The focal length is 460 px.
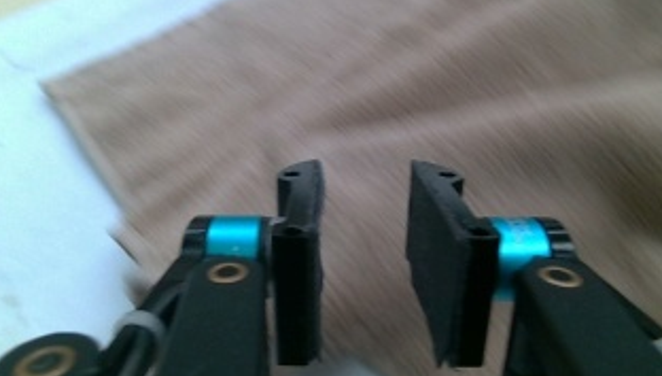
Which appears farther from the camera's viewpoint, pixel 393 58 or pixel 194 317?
pixel 393 58

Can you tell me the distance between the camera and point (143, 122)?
246 mm

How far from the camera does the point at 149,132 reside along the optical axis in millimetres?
241

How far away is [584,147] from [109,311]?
0.206 meters

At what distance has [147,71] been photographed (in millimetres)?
270

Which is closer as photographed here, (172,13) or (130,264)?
(130,264)

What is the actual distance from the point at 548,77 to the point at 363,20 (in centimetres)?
11.8

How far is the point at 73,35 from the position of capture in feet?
0.959

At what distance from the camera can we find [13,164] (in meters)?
0.228

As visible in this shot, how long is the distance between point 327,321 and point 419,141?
0.091 metres

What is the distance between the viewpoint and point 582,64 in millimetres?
239

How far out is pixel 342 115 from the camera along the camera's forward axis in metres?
0.236

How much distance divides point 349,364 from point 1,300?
144mm

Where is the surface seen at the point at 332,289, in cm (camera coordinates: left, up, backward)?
(0.0, -3.9, -17.7)

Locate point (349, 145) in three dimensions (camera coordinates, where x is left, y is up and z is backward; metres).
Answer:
(-0.008, 0.020, -0.219)

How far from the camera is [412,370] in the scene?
0.560ft

